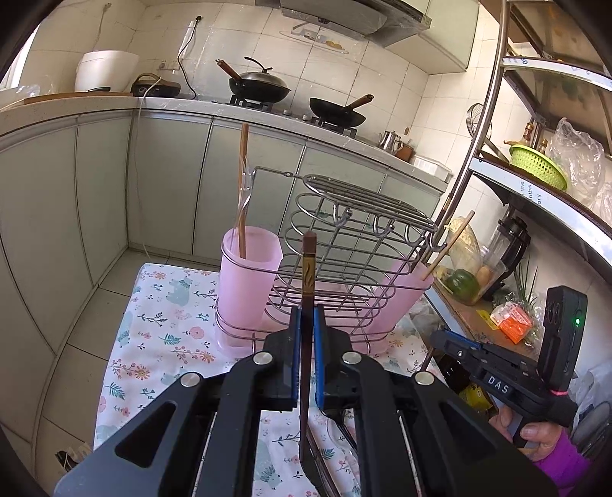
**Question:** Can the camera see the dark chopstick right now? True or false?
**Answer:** true

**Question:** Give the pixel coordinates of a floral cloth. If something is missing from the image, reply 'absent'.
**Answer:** <160, 324>

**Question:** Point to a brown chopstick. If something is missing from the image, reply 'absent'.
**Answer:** <241, 177>

